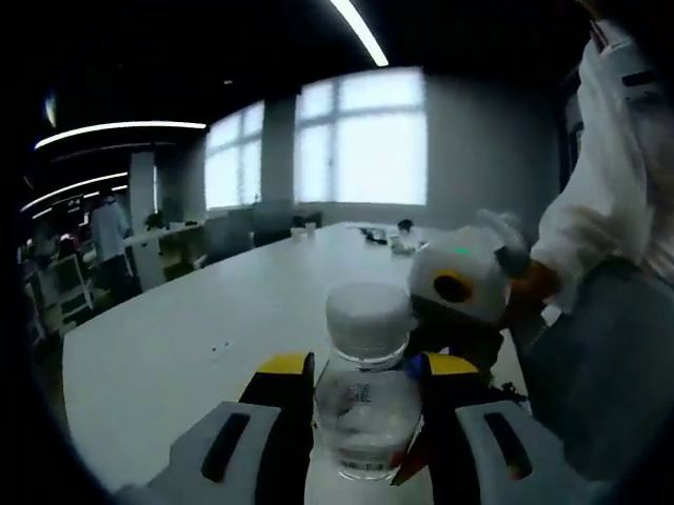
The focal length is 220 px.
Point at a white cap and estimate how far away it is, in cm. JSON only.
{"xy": [369, 315], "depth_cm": 7.7}
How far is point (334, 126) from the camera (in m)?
2.472
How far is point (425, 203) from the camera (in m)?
2.344
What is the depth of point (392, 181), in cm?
242.9
